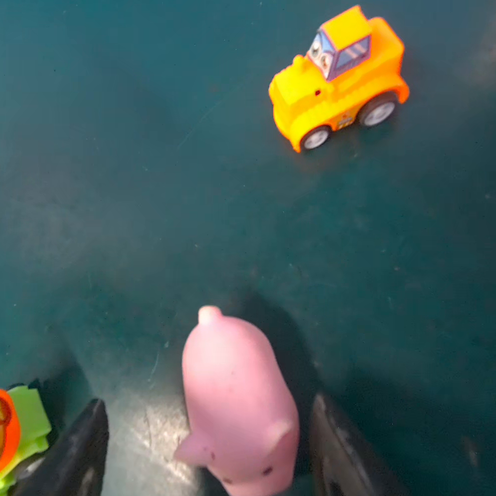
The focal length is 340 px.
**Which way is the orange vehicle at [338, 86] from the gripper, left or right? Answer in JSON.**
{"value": "right"}

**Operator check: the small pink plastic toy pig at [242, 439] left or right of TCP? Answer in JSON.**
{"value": "right"}

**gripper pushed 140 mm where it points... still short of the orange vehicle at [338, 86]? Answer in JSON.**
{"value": false}

